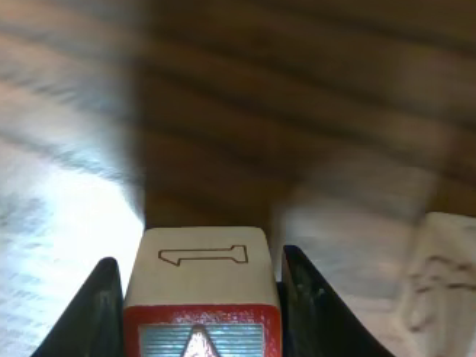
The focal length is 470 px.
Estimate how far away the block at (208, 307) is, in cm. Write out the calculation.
Physical span ≈ 2.6 cm
Opposite edges: (125, 307), (279, 307)
Span in the image = 279 − 125 = 154 px
Distance from the camera = focal length × physical span / span in the image = 470 × 2.6 / 154 = 7.9 cm
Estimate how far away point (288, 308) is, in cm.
8.4
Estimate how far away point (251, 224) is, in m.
0.11
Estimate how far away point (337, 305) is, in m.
0.07
